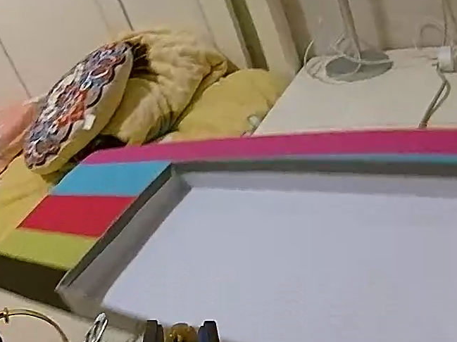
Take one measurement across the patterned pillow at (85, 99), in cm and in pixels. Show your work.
Physical span ≈ 36.0 cm
Edges: (25, 160), (132, 53)
Apparent span = √((132 - 25)² + (160 - 53)²) = 151 px
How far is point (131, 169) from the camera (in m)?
0.514
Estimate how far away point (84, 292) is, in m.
0.338
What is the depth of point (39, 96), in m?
1.456
